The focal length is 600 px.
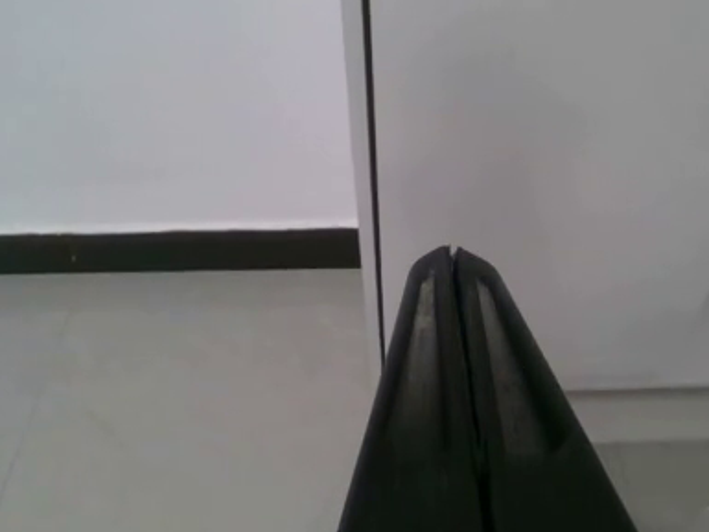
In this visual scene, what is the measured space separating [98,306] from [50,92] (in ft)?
0.752

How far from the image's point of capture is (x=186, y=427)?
0.579 metres

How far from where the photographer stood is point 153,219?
2.072 ft

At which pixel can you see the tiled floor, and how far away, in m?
[92, 437], 0.579 m

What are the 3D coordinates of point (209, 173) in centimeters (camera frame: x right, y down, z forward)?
(-13.8, -8.7, 58.9)

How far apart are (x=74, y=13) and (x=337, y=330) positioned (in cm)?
35.6

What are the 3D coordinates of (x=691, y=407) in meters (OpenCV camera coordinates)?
(0.320, 0.134, 0.538)

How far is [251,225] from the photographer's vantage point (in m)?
0.632

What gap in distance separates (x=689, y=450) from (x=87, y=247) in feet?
2.101

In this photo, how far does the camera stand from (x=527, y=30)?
23.2 centimetres

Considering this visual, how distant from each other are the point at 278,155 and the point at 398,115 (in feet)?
1.057

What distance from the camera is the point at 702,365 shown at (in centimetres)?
45.7

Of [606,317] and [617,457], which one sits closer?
[606,317]

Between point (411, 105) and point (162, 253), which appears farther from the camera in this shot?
point (162, 253)

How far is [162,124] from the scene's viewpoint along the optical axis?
0.551 metres

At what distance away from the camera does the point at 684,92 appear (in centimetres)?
25.0

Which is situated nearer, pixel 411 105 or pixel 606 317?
pixel 411 105

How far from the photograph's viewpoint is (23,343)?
64.2 centimetres
